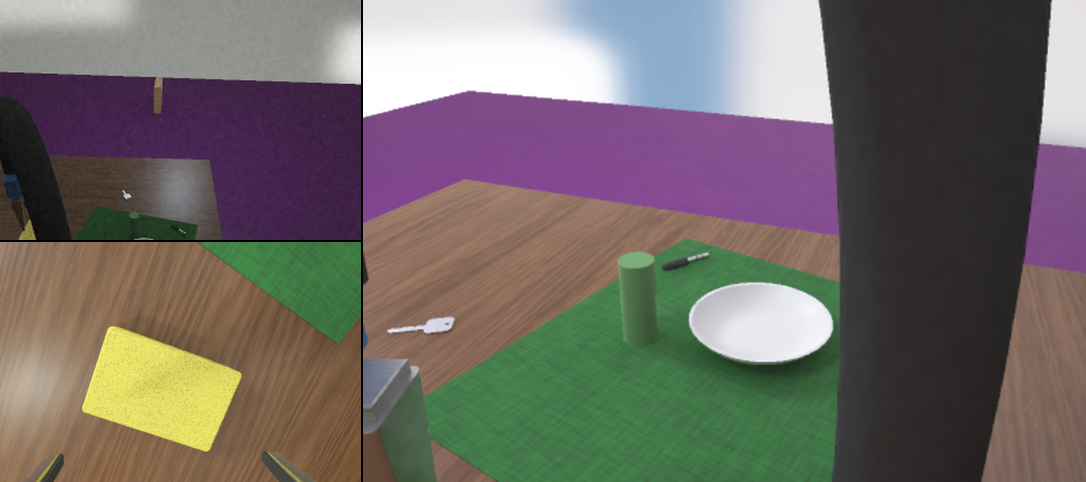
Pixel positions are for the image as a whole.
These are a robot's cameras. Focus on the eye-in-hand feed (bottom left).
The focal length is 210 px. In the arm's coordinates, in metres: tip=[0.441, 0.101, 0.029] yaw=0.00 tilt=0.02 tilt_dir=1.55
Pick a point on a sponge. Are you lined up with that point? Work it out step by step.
Sponge: pixel (160, 389)
Where the gripper would land: (156, 412)
Offset right in the picture ≈ 0.003 m
Offset up in the picture ≈ 0.019 m
Picture right, in the arm's axes = (cos(yaw), sin(yaw)) = (cos(0.00), sin(0.00)) = (1.000, 0.000)
Picture up, in the arm's axes = (-sin(yaw), cos(yaw)) = (0.000, 1.000)
Move = offset right × picture right + offset up × picture up = 0.003 × (1.000, 0.000) + 0.019 × (0.000, 1.000) = (0.003, 0.019) m
New position = tip + move = (0.441, 0.101) + (0.003, 0.019) = (0.444, 0.120) m
Distance to move = √(0.003² + 0.019²) = 0.019 m
Lined up (within 0.02 m)? 0.019 < 0.02, so yes
